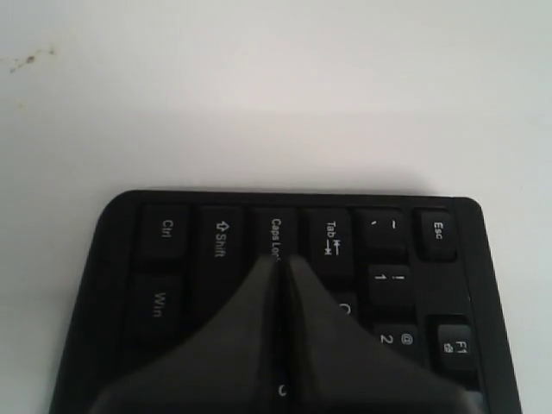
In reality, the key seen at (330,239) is 0.015 metres wide.
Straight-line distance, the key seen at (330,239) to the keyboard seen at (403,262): 0.026 metres.
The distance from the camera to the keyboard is 0.147 metres.
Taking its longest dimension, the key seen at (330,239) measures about 0.027 metres.
